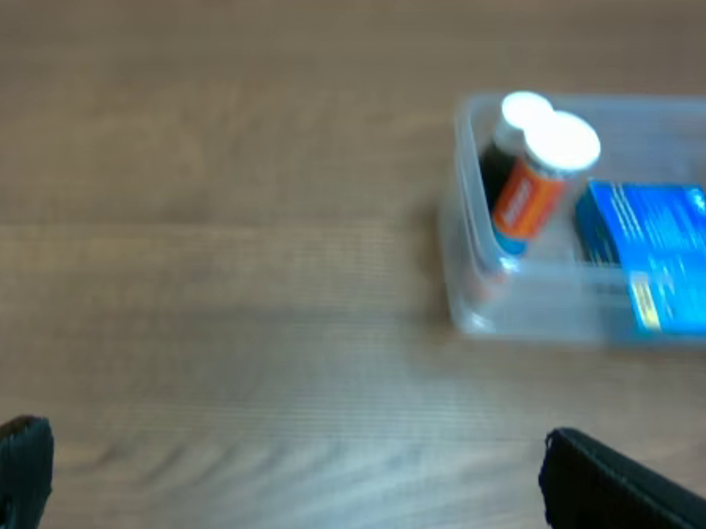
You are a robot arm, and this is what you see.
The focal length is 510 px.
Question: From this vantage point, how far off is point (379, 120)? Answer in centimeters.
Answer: 45 centimeters.

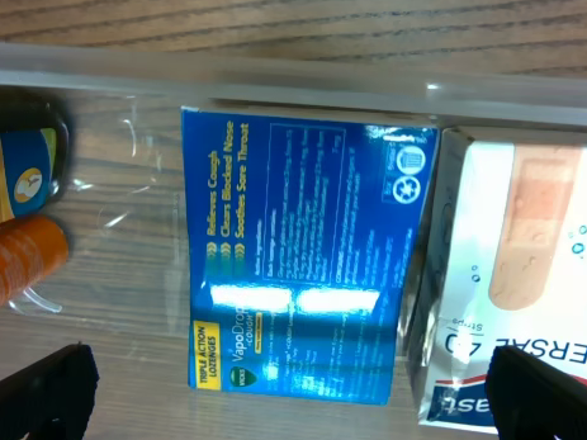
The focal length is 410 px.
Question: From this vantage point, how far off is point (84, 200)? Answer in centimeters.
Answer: 18 centimeters.

